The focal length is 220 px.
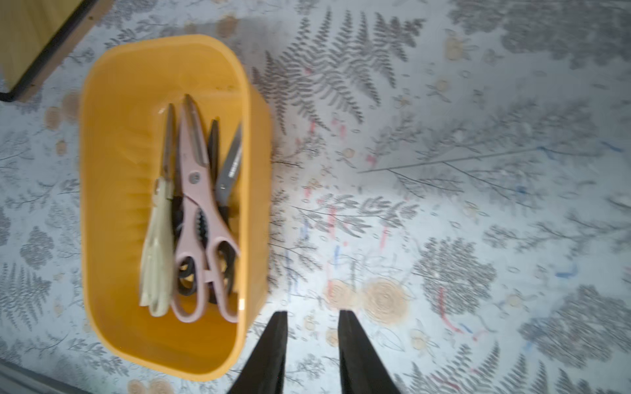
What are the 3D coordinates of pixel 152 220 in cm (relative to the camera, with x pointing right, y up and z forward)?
(-15.7, -2.2, 21.7)

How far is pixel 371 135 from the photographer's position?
0.193m

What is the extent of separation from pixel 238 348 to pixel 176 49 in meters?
0.212

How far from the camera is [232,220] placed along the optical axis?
225mm

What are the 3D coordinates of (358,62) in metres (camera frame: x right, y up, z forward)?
(0.040, 0.109, 0.193)

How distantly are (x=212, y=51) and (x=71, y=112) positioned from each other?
27.4 centimetres

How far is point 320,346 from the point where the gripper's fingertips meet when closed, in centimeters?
14.7

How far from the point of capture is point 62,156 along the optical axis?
29.4cm

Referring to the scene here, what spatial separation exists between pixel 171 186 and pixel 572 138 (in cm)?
33.6

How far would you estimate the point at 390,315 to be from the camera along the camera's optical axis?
0.197 metres

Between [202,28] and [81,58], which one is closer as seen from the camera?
[202,28]

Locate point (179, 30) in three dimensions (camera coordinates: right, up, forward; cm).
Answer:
(-14.3, 16.7, 23.7)

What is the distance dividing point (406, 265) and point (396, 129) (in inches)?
4.29

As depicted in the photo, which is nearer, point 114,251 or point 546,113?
point 546,113

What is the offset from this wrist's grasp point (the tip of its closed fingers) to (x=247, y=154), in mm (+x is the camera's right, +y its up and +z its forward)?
(-45, 78, 57)

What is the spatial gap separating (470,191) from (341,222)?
0.348ft

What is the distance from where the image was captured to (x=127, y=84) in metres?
0.205

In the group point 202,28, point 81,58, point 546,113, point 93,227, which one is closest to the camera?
point 546,113

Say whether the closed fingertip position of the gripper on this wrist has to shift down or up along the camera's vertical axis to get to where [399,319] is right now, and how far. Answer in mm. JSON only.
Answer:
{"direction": "down", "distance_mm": 51}

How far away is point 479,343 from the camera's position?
0.591ft

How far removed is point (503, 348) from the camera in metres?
0.176

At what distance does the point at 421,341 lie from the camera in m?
0.191

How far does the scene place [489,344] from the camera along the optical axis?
178 mm

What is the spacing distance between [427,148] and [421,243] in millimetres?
74

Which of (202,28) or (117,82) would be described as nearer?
(117,82)

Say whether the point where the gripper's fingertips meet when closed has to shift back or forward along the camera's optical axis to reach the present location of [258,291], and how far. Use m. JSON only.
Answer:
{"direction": "forward", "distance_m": 0.094}

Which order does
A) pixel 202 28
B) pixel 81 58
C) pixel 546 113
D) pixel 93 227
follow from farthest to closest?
pixel 81 58, pixel 202 28, pixel 93 227, pixel 546 113
